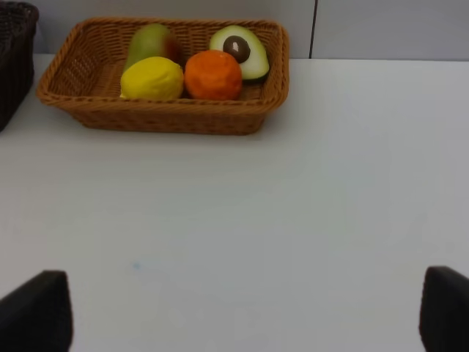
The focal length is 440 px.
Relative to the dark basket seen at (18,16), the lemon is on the right in the image.
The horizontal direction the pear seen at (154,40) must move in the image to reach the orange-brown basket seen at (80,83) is left.
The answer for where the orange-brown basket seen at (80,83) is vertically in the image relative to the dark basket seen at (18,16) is down.
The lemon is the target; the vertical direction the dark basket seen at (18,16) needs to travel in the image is down.
